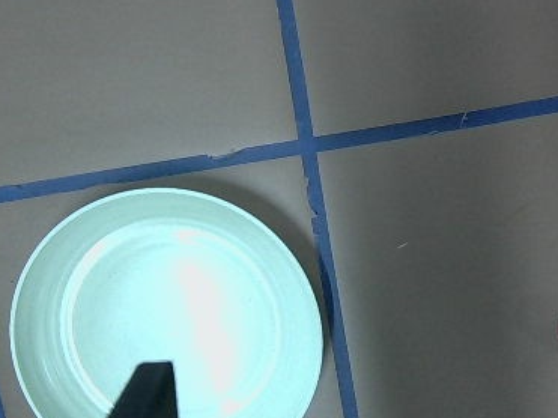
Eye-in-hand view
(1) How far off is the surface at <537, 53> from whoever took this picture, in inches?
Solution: about 16.5 inches
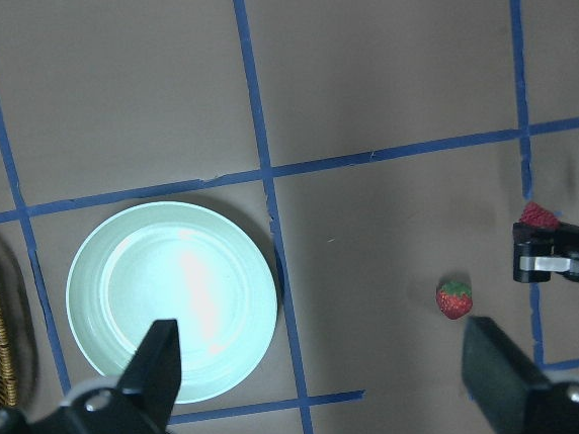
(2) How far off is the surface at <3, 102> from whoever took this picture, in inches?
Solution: about 17.0 inches
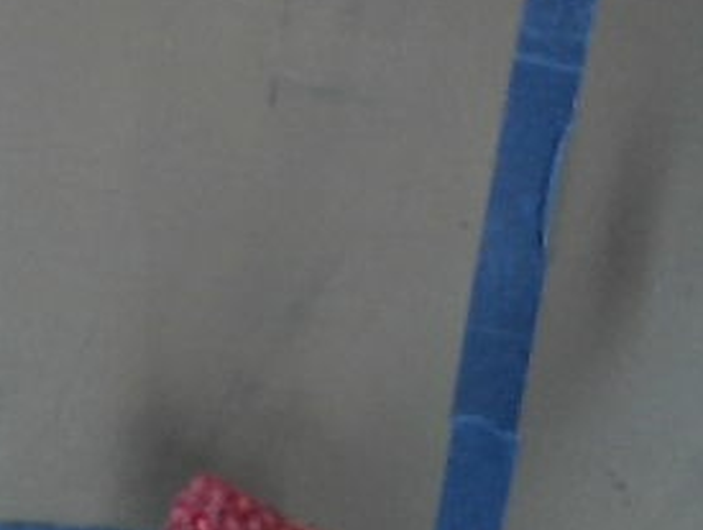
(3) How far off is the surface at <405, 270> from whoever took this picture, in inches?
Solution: about 6.5 inches
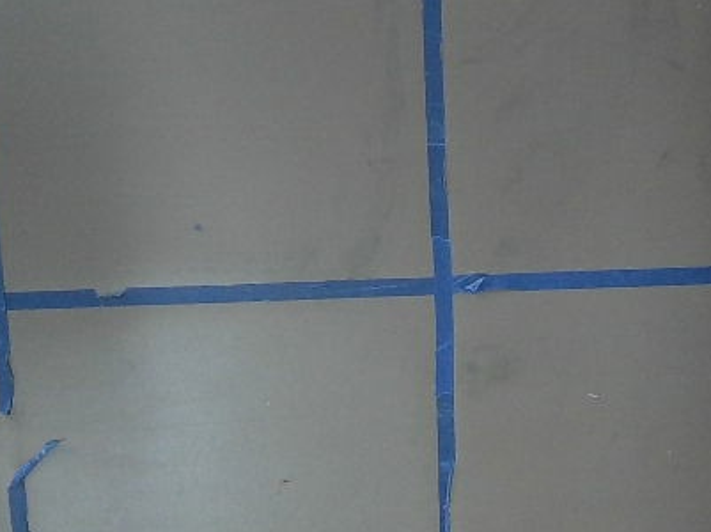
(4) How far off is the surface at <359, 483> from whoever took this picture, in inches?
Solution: about 18.2 inches
